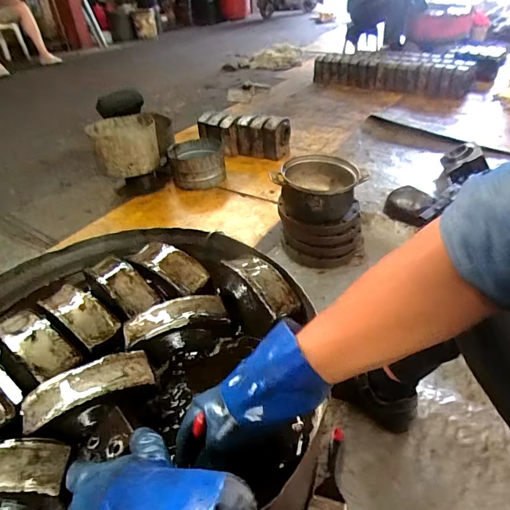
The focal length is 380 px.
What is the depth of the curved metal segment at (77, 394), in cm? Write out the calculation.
Edge pixels: (20, 415), (148, 362)
Real span ≈ 17.9 cm
Span in the image = √((148 - 20)² + (415 - 362)²) = 139 px
Distance from the camera = focal length × real span / span in the image = 380 × 17.9 / 139 = 48.9 cm
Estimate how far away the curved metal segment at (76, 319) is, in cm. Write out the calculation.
Edge pixels: (56, 291), (110, 338)
Real span ≈ 11.4 cm
Span in the image = √((110 - 56)² + (338 - 291)²) = 72 px
Distance from the camera = focal length × real span / span in the image = 380 × 11.4 / 72 = 60.2 cm
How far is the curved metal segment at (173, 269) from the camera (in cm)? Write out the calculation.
Edge pixels: (142, 247), (203, 287)
Real span ≈ 13.0 cm
Span in the image = √((203 - 142)² + (287 - 247)²) = 73 px
Distance from the camera = focal length × real span / span in the image = 380 × 13.0 / 73 = 67.7 cm
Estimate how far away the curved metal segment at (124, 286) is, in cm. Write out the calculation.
Edge pixels: (101, 260), (147, 310)
Real span ≈ 11.5 cm
Span in the image = √((147 - 101)² + (310 - 260)²) = 68 px
Distance from the camera = focal length × real span / span in the image = 380 × 11.5 / 68 = 64.3 cm
